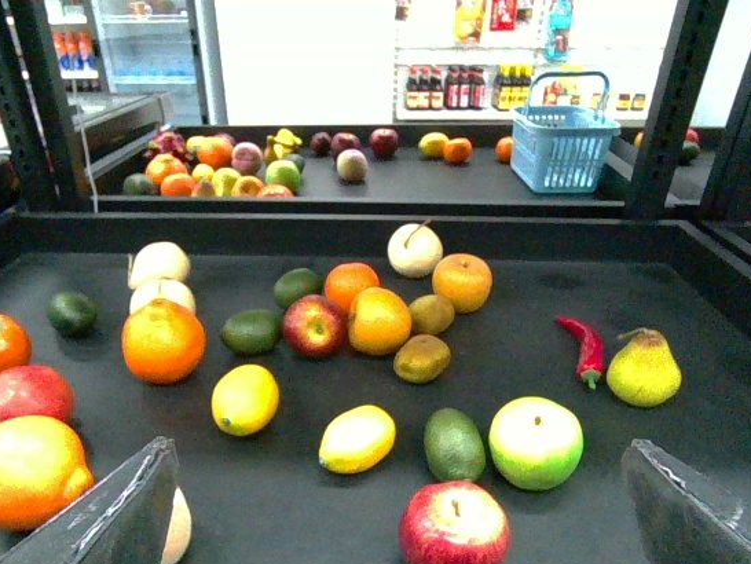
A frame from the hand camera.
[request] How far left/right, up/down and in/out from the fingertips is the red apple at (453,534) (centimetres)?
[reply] right by 6.7 / down by 25.9 / forward by 20.1
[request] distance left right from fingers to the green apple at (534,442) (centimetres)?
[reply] right by 16.1
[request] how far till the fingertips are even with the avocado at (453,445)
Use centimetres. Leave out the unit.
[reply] 32.7
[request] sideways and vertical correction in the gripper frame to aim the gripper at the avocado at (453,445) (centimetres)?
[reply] right by 8.9 / down by 28.3
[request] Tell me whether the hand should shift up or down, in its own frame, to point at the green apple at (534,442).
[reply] down
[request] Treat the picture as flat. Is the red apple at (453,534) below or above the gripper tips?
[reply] below
